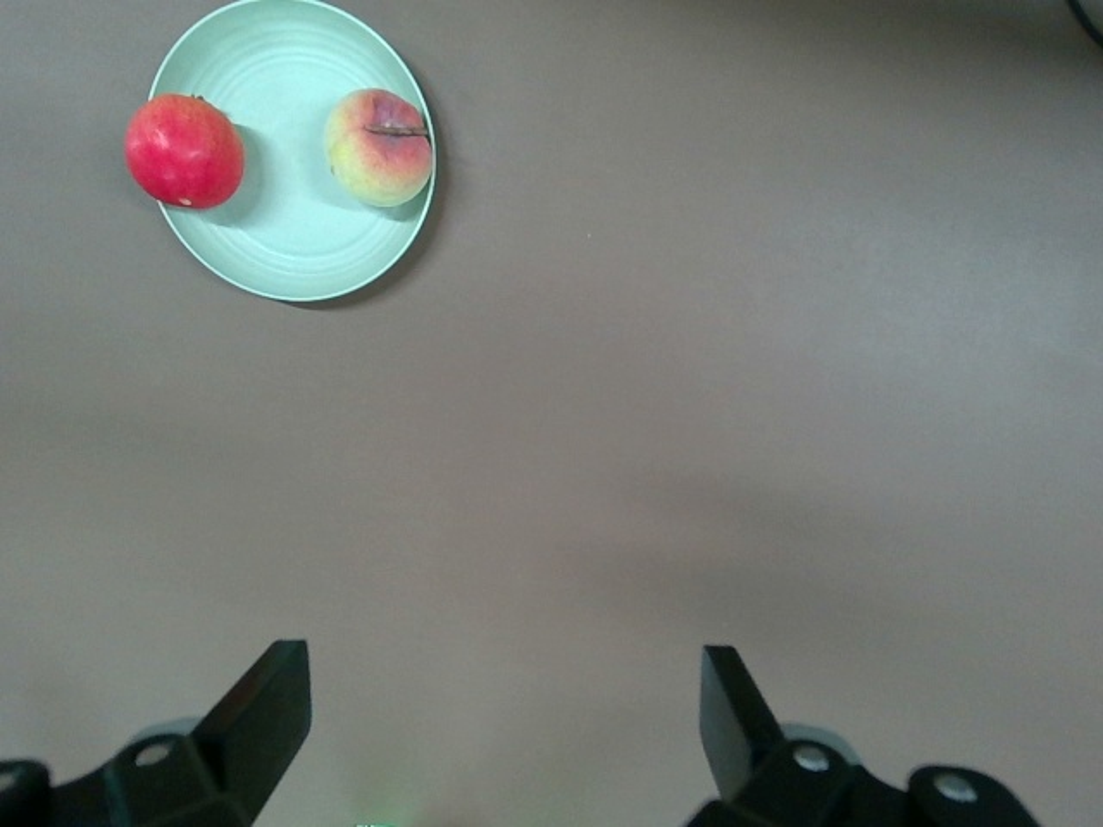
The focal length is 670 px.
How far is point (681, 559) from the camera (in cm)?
62.0
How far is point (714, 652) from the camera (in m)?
0.144
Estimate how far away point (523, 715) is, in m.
0.649
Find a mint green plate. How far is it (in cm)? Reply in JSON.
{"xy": [273, 61], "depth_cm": 52.1}
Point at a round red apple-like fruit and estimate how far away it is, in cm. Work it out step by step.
Position in the image: (185, 150)
Opposite edges: (184, 95), (184, 205)
Span in the image = 205 - 95 = 110 px
Physical span ≈ 7.7 cm
Depth = focal length × physical span / span in the image = 670 × 7.7 / 110 = 46.9 cm
